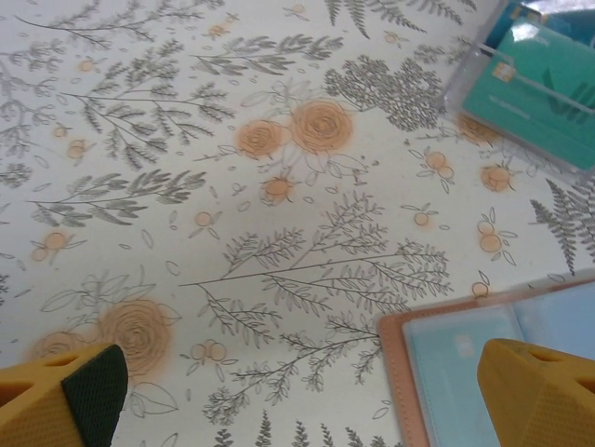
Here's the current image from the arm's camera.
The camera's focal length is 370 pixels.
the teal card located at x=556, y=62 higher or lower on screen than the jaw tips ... higher
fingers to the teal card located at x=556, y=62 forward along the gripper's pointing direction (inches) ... 6.4
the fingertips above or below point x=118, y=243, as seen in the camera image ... below
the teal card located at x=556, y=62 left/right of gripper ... right
